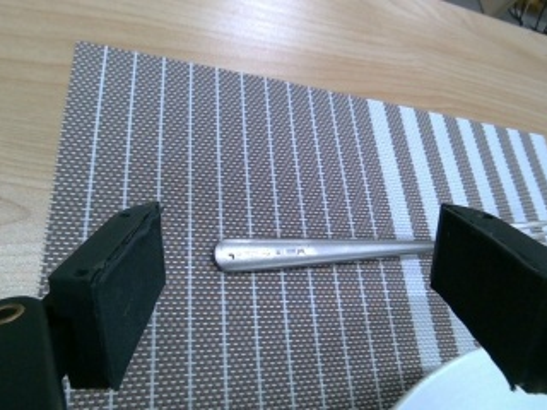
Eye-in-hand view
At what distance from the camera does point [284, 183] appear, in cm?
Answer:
The distance from the camera to point [284, 183] is 17.3 centimetres.
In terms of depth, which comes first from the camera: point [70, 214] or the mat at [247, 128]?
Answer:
Between point [70, 214] and the mat at [247, 128], the one that comes first in depth is point [70, 214].
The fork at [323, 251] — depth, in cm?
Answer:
The distance from the camera to the fork at [323, 251] is 16.3 centimetres.
